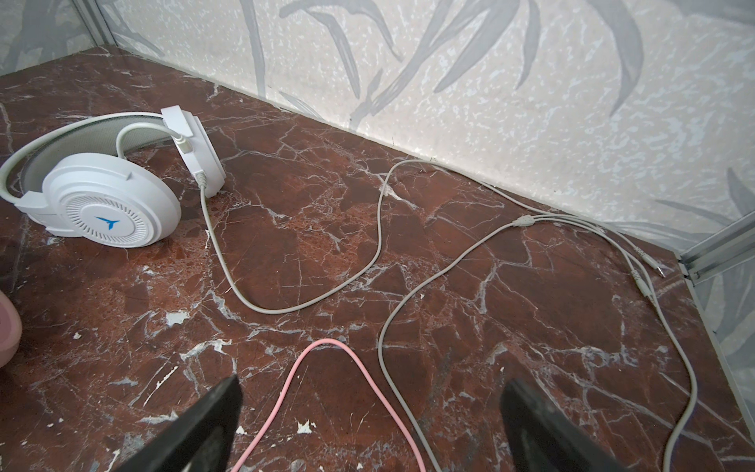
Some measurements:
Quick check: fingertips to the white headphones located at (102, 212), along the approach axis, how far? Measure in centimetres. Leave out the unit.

16.7

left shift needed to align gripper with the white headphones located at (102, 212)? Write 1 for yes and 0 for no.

1

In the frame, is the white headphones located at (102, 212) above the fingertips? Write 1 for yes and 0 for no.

1

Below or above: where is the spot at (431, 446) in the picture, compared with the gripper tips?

below

